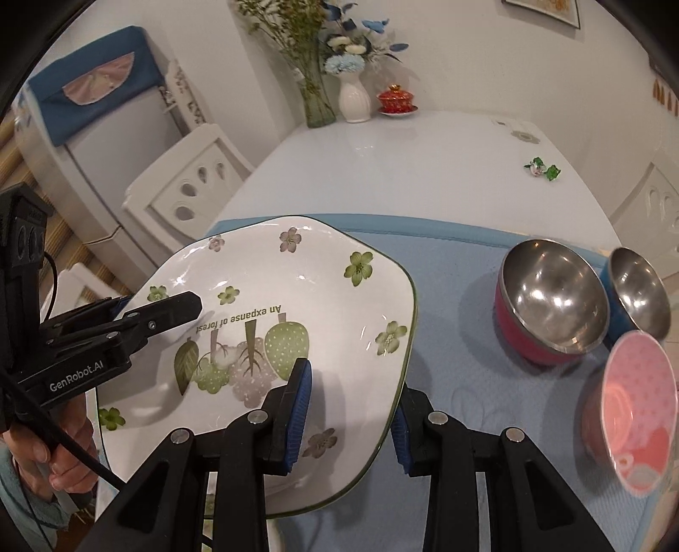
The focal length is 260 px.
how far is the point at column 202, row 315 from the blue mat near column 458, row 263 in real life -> 26.0 cm
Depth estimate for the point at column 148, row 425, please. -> 10.6 cm
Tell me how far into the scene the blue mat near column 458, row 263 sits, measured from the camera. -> 27.4 cm
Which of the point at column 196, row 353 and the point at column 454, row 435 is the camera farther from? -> The point at column 196, row 353
